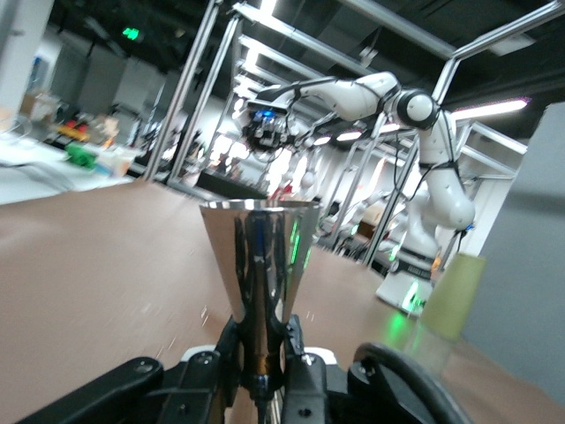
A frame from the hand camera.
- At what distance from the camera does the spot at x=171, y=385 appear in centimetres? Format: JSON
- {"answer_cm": 11.0}
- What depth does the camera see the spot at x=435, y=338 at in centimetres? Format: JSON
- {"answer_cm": 60.0}
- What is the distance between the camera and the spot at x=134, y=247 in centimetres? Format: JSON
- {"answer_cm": 66.3}
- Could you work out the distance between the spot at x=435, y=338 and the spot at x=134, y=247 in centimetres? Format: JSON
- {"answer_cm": 58.3}
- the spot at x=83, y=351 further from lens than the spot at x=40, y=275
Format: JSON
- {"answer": false}
